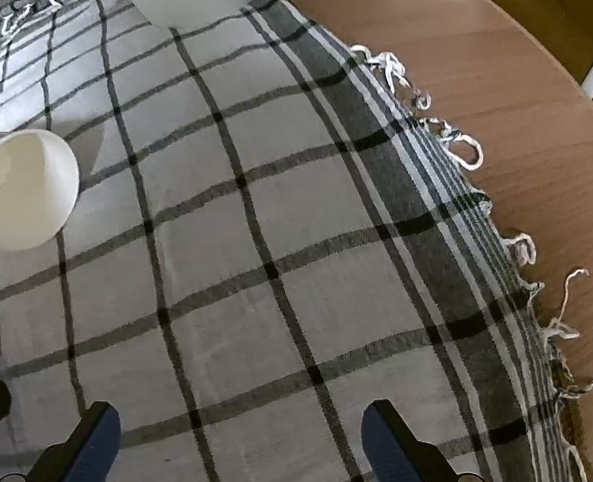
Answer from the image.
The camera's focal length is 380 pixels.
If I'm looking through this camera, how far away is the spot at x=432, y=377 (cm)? approximately 16.2 cm
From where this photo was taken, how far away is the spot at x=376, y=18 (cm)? approximately 27.7 cm
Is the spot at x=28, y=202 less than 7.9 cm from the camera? no
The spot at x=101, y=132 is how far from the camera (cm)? approximately 23.7 cm
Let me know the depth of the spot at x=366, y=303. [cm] approximately 17.8 cm
